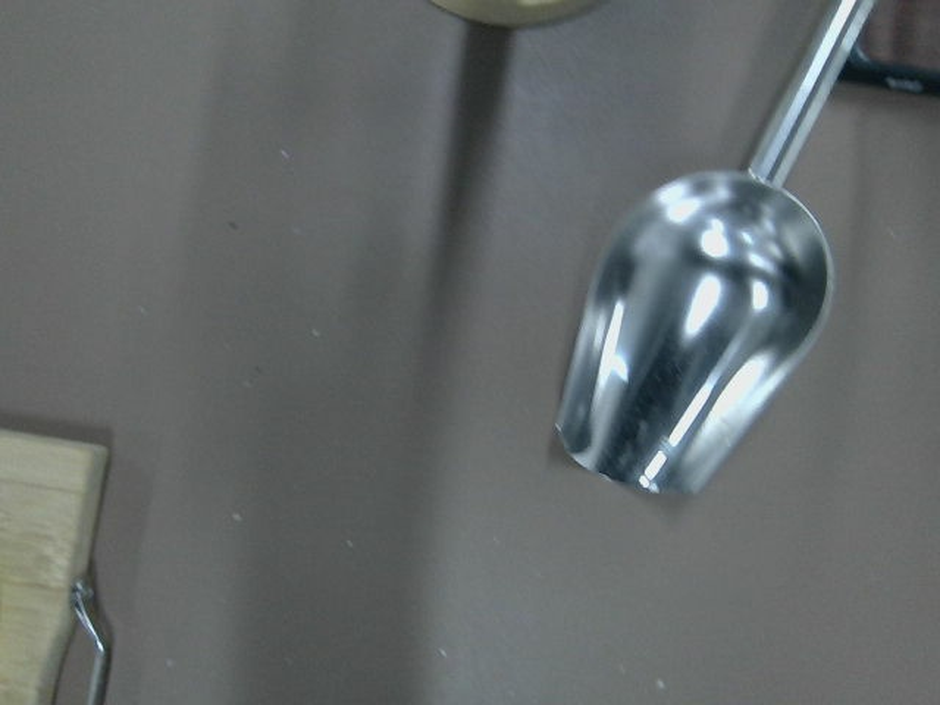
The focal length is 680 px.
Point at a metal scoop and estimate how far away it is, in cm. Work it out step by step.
Position in the image: (707, 307)
Endpoints: (666, 186), (827, 308)
Size in the image = sqrt((827 - 666)^2 + (308 - 186)^2) = 202 px
True size ≈ 8.7 cm
Distance from the camera = focal length * true size / size in the image = 680 * 8.7 / 202 = 29.3 cm
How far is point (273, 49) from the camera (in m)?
0.339
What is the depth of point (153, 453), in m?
0.329
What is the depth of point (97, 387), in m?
0.331
